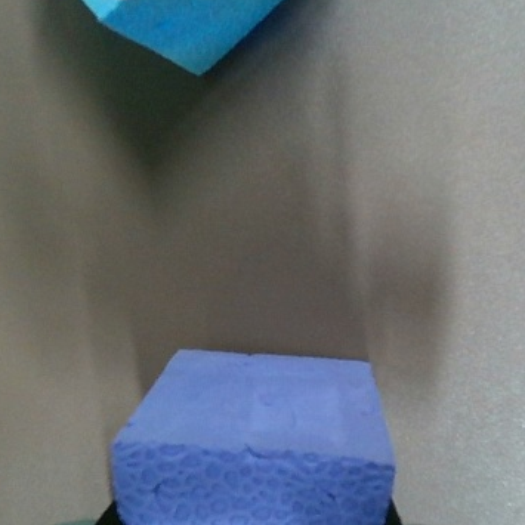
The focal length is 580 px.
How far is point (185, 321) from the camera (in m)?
0.179
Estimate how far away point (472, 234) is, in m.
0.159
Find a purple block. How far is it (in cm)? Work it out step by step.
Position in the image: (253, 460)
Opposite edges: (117, 497), (389, 497)
Span in the image = 389 - 117 = 272 px
Physical span ≈ 5.6 cm
Distance from the camera = focal length * physical span / span in the image = 580 * 5.6 / 272 = 11.9 cm
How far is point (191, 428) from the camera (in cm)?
12.3
